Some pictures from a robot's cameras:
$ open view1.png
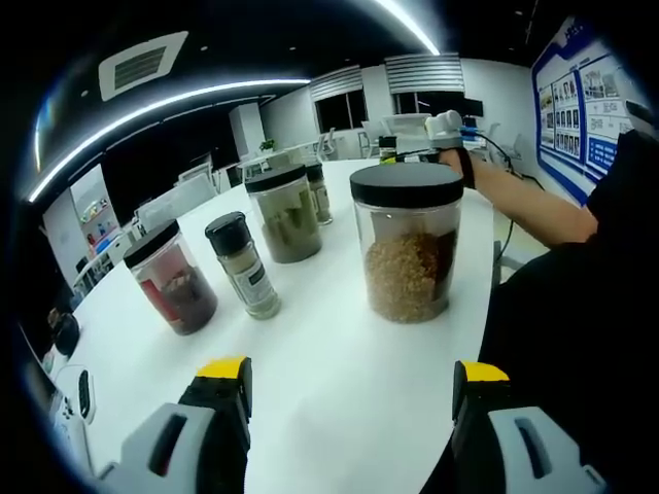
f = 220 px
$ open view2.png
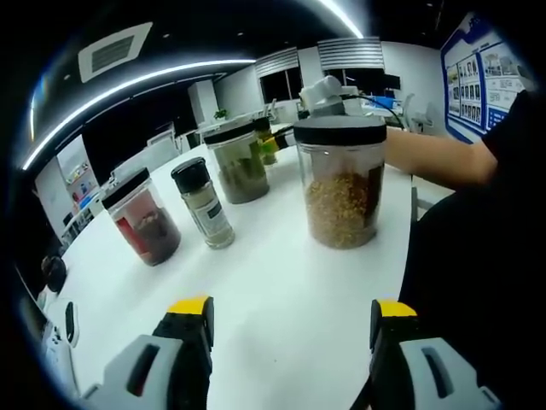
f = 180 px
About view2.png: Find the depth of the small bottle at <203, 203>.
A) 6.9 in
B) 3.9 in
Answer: A)
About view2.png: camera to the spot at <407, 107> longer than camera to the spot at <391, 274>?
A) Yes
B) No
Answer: A)
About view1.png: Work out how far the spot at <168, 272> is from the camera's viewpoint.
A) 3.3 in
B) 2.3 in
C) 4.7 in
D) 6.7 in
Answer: D)
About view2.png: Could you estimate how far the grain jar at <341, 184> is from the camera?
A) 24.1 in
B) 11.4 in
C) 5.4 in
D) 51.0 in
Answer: C)
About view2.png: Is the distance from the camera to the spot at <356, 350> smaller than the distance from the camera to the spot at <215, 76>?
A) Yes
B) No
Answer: A)
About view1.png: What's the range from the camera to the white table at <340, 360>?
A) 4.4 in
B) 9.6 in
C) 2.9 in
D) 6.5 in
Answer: D)
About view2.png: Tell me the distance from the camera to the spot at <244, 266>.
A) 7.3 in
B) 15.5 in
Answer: A)
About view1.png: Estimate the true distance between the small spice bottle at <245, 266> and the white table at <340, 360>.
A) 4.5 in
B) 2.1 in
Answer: A)
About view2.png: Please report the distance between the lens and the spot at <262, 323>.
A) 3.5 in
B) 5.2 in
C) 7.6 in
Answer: B)
